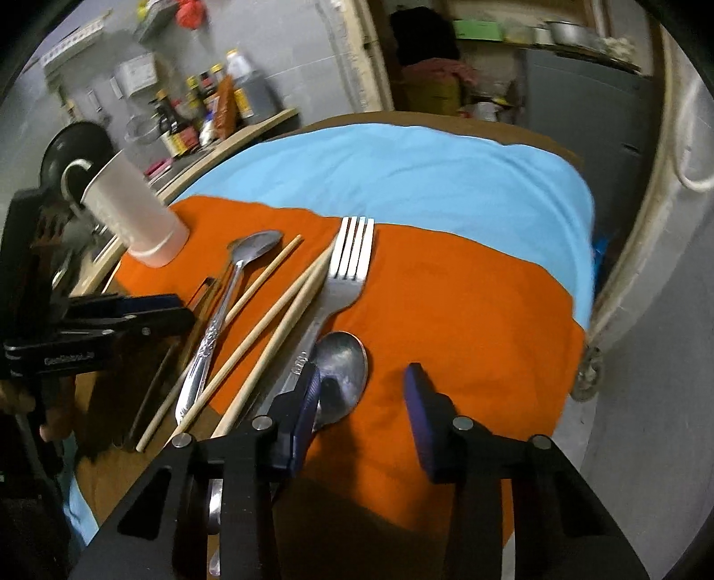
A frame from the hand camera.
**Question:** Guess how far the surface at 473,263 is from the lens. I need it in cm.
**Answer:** about 14.9 cm

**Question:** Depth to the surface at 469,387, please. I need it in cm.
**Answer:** about 11.1 cm

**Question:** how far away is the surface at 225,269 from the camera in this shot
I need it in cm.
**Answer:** about 19.4 cm

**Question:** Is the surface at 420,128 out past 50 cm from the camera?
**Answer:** no

